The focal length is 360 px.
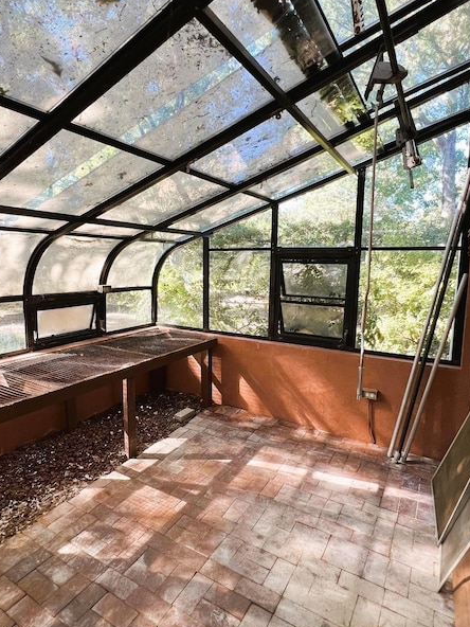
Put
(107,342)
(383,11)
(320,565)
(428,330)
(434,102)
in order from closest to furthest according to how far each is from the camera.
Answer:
(383,11)
(320,565)
(434,102)
(428,330)
(107,342)

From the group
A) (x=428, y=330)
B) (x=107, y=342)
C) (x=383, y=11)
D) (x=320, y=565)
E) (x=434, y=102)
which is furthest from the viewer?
(x=107, y=342)

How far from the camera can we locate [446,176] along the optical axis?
367cm

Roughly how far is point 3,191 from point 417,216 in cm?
388

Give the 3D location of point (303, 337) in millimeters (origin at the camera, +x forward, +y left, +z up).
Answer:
(4631, -863, -299)

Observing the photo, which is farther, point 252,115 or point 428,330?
point 428,330

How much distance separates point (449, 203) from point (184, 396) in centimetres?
423

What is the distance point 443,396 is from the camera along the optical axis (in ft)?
12.4

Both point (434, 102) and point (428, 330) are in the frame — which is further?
point (428, 330)

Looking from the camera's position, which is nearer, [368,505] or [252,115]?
[252,115]

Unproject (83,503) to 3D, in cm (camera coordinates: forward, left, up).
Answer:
(306, 132, -164)

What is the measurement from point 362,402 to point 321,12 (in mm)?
3623

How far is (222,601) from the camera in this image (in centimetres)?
221

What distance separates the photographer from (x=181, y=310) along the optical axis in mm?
5781

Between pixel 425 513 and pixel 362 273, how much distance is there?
2.42 m

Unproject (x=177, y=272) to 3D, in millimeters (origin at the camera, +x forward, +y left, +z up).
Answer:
(5686, 946, 664)

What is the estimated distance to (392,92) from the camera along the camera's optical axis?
2826mm

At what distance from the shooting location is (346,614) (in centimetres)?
217

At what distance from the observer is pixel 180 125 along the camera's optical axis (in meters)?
2.44

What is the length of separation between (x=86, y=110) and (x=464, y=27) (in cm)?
236

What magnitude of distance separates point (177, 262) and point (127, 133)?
10.8 ft

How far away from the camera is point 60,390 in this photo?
3.05 m

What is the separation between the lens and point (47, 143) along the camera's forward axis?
2.21m
